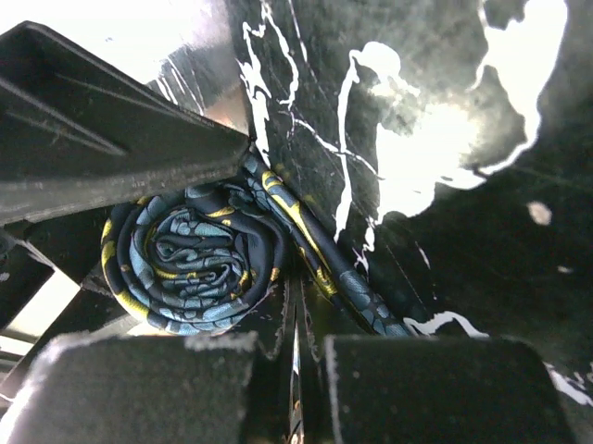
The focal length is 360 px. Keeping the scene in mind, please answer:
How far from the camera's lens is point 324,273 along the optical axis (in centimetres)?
11.3

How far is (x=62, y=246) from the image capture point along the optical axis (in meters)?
0.16

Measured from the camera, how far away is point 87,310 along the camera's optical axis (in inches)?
6.34

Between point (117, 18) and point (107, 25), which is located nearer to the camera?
point (117, 18)

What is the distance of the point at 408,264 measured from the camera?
0.08m

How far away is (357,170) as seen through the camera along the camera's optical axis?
0.07 meters

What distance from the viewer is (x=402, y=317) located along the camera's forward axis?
0.10m

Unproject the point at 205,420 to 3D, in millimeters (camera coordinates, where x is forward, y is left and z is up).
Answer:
(33, 9, -18)

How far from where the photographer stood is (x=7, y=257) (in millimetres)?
149

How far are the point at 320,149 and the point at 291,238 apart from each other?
47 millimetres

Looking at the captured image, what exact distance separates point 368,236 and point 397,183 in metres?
0.03

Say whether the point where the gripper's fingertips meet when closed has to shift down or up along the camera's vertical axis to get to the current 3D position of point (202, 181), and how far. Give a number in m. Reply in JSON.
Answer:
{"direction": "up", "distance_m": 0.033}

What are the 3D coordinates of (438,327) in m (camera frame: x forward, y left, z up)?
(0.085, -0.032, -0.024)

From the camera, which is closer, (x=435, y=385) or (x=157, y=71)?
(x=435, y=385)

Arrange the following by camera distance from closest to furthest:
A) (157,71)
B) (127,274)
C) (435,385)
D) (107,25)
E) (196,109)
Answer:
(435,385), (127,274), (196,109), (157,71), (107,25)

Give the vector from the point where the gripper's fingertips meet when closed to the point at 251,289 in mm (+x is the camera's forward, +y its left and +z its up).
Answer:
(-35, 14, -1)

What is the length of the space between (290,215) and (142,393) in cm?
8.7

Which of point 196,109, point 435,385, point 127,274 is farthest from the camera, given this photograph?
point 196,109

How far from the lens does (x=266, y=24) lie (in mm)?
68

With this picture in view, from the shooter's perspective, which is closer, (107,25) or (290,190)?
(290,190)

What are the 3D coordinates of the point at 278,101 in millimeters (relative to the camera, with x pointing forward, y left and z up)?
(84, 5, 29)

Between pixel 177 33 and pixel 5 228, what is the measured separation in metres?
0.09

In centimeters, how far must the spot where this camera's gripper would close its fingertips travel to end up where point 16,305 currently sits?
12.8

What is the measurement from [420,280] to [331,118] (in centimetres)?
3.9

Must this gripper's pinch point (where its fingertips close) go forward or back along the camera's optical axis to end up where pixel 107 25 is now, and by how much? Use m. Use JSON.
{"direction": "forward", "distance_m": 0.066}

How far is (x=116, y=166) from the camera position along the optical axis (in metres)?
0.10

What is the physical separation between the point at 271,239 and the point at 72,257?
10.1 cm
